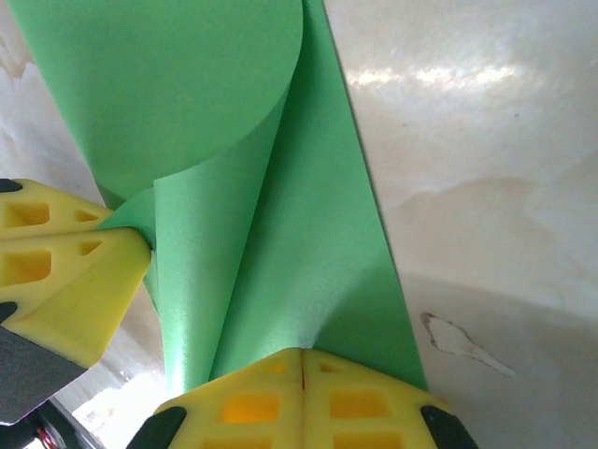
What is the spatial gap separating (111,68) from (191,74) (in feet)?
0.10

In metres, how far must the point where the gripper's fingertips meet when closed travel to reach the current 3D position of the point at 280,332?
0.01

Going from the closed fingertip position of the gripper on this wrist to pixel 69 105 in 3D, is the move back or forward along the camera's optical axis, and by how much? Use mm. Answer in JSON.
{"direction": "forward", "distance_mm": 21}

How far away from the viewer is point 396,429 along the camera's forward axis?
5.8cm

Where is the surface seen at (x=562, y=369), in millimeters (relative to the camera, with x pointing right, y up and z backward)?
(41, -22, -56)

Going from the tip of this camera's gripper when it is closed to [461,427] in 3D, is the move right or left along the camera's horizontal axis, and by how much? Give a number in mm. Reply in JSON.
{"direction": "right", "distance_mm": 25}

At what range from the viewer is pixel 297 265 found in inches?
3.17

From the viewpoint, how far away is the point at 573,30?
4.1 centimetres

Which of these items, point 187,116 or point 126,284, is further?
point 126,284

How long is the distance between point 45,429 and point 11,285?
40.6 centimetres

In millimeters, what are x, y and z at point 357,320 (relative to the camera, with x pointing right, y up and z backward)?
(12, -19, -77)

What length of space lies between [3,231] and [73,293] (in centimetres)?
2.8

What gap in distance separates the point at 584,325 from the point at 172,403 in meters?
0.07

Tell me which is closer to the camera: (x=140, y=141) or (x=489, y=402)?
(x=489, y=402)

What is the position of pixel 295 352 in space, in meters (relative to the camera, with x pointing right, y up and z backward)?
(-0.001, -0.029, -0.086)

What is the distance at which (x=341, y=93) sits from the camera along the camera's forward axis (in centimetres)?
6.1

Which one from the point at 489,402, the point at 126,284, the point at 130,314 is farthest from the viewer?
the point at 130,314

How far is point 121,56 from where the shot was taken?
9.1 cm

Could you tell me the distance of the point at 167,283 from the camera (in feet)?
0.31

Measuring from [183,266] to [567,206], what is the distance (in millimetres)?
76

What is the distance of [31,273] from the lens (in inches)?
3.82

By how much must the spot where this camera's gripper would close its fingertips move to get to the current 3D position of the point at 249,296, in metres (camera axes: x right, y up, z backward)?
(-0.013, 0.018, -0.001)

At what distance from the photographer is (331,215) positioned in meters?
0.07

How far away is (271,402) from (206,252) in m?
0.04

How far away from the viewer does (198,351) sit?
4.24 inches

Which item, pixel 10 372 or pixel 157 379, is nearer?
pixel 10 372

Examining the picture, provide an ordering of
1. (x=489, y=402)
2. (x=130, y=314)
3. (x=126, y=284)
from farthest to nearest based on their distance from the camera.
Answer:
(x=130, y=314) → (x=126, y=284) → (x=489, y=402)
